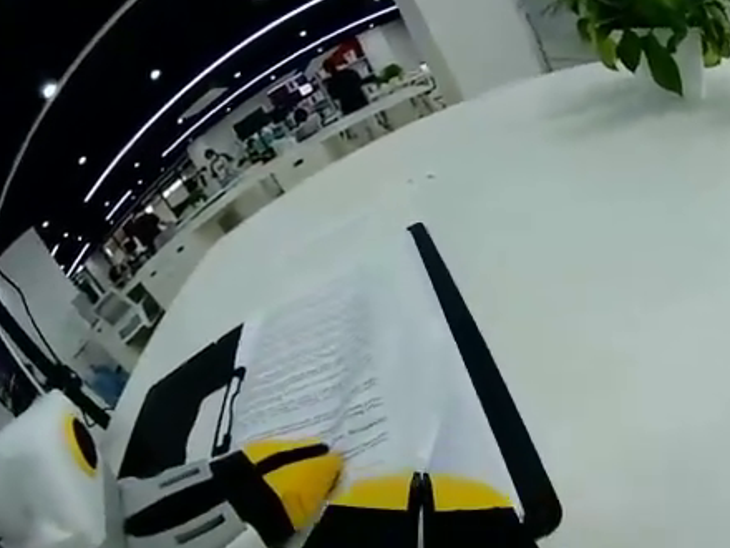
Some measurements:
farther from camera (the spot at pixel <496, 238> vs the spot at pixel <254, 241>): The spot at pixel <254, 241>
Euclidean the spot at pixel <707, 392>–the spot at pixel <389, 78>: 576 cm
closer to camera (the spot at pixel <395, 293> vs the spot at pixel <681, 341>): The spot at pixel <681, 341>
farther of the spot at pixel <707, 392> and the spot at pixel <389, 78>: The spot at pixel <389, 78>
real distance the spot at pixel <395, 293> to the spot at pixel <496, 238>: 10 cm
